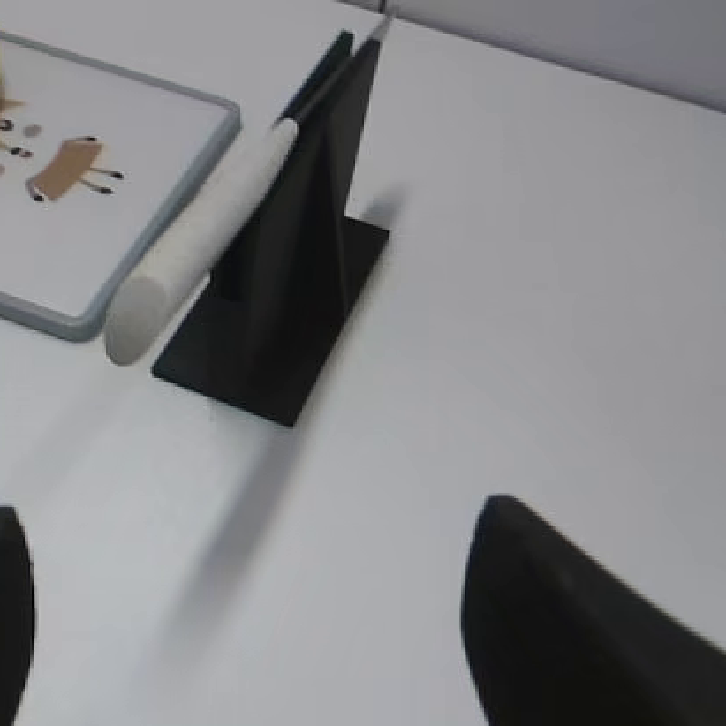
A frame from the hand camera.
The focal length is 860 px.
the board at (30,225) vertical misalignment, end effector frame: 4 cm down.
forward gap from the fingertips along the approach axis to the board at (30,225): 38 cm.
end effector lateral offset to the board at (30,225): 12 cm to the left.
